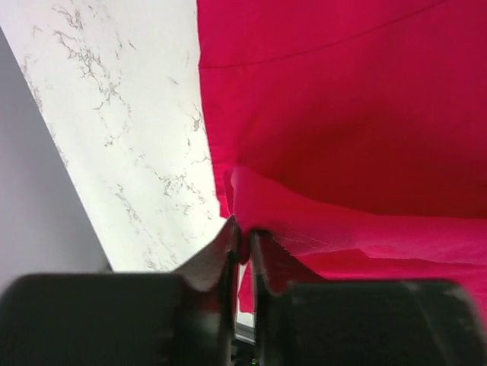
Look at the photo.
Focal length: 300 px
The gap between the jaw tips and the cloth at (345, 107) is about 10.5 centimeters.
